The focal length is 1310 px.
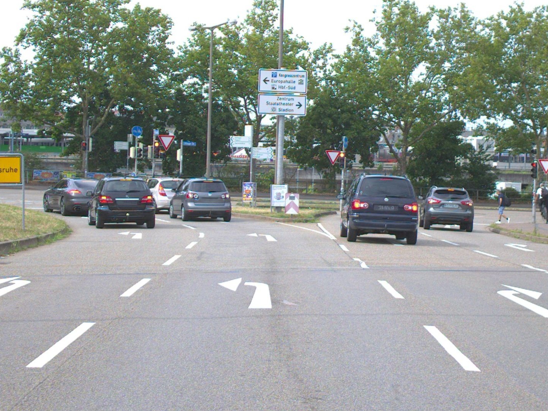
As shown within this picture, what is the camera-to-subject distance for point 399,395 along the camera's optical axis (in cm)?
896

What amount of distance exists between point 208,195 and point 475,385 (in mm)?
37035

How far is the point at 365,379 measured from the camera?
378 inches

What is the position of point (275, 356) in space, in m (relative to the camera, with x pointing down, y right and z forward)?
(1.22, 0.01, 10.64)

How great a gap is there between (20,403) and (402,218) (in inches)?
944

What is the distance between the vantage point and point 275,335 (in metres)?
12.0

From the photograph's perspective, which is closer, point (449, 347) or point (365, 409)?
point (365, 409)

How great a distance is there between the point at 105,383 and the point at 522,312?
7.14 m

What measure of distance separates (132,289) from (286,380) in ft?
24.2

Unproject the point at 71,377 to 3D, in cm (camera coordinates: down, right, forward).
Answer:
(123, -145, 943)

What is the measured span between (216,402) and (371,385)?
131 cm

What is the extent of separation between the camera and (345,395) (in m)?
8.87

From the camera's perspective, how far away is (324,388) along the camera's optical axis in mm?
9216

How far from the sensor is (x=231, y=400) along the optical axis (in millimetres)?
8575

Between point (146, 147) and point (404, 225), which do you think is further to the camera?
point (146, 147)

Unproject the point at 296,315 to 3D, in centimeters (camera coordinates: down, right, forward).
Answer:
(115, 23, 1382)

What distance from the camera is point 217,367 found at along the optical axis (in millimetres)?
10085

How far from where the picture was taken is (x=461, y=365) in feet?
33.9

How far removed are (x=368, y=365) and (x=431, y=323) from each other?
318 centimetres

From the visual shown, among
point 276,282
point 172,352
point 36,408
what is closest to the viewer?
point 36,408

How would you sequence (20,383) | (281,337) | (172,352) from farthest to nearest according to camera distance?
(281,337), (172,352), (20,383)

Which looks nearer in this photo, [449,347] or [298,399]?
[298,399]

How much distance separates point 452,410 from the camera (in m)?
8.50
